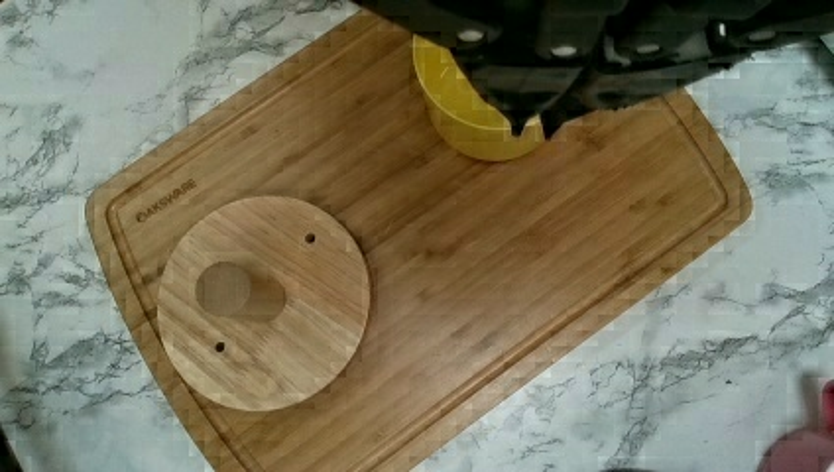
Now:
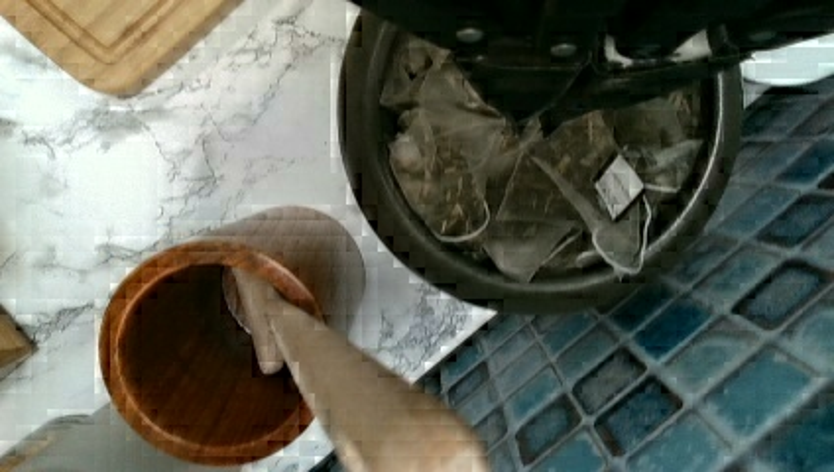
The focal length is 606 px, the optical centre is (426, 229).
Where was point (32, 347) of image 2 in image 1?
out of view
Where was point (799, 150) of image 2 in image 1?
out of view
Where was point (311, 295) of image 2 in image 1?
out of view
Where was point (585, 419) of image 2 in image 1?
out of view
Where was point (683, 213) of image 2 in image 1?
out of view
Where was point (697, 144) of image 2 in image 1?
out of view
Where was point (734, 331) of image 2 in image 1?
out of view
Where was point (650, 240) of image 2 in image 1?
out of view
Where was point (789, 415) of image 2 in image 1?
out of view
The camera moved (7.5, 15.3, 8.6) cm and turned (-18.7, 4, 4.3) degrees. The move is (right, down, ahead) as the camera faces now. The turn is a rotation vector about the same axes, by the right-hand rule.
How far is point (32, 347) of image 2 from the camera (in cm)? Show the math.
Match in image 1: out of view, so can't triangulate
Estimated depth ≈ 38.5 cm
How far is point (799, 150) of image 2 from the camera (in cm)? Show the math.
Match in image 1: out of view, so can't triangulate
Estimated depth ≈ 30.1 cm
